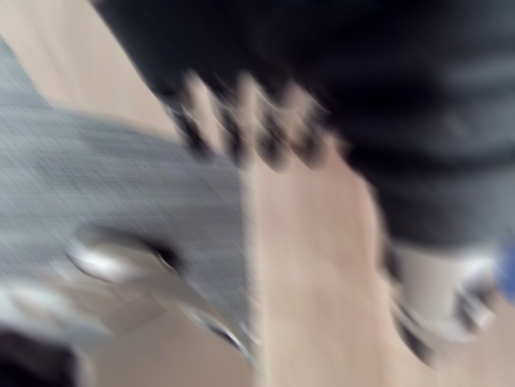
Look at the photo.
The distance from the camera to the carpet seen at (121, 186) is 53.5 centimetres.
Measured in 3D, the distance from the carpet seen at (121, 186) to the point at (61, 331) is 49.7 centimetres.
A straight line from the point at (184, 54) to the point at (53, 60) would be 42.5 centimetres long.
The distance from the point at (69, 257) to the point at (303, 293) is 50.6 centimetres.
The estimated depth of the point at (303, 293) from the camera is 59.8 centimetres.
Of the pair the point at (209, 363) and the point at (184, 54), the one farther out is the point at (209, 363).
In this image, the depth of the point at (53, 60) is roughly 34.4 centimetres.
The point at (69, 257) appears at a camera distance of 47.8 centimetres.
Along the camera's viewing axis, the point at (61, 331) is 10.2 centimetres out.
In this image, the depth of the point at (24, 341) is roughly 9.5 centimetres.
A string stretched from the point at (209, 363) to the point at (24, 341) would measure 7.8 centimetres.
